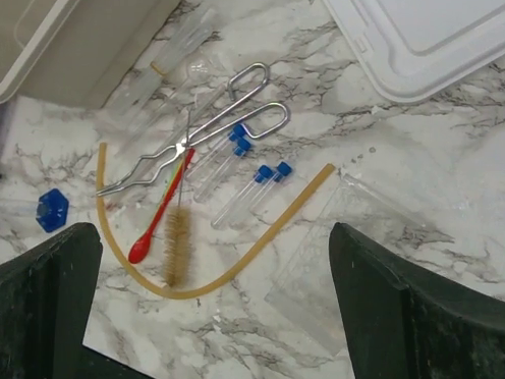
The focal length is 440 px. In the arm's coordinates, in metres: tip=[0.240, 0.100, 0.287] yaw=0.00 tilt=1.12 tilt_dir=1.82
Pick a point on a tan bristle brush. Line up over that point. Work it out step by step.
Tan bristle brush: at (176, 266)
Where the gripper would land: (366, 247)
Error right in the picture ≈ -0.199 m
Error up in the picture ≈ -0.016 m
Picture right, in the arm's axes = (cos(yaw), sin(yaw)) = (cos(0.00), sin(0.00)) = (1.000, 0.000)
Picture up, in the arm's axes = (-sin(yaw), cos(yaw)) = (0.000, 1.000)
Move = error right × picture right + error up × picture up = -0.199 × (1.000, 0.000) + (-0.016) × (0.000, 1.000) = (-0.199, -0.016) m
New position = tip + move = (0.240, 0.100) + (-0.199, -0.016) = (0.041, 0.084) m
Distance to move = √((-0.199)² + (-0.016)²) = 0.200 m
Lined up before moving (within 0.02 m)? 0.200 ≥ 0.02, so no
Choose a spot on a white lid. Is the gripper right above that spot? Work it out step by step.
White lid: at (428, 29)
Where the gripper would land: (366, 247)
Error right in the picture ≈ 0.068 m
Error up in the picture ≈ 0.182 m
Picture right, in the arm's axes = (cos(yaw), sin(yaw)) = (cos(0.00), sin(0.00)) = (1.000, 0.000)
Picture up, in the arm's axes = (-sin(yaw), cos(yaw)) = (0.000, 1.000)
Move = error right × picture right + error up × picture up = 0.068 × (1.000, 0.000) + 0.182 × (0.000, 1.000) = (0.068, 0.182) m
New position = tip + move = (0.240, 0.100) + (0.068, 0.182) = (0.308, 0.282) m
Distance to move = √(0.068² + 0.182²) = 0.194 m
Lined up (within 0.02 m)? 0.194 ≥ 0.02, so no
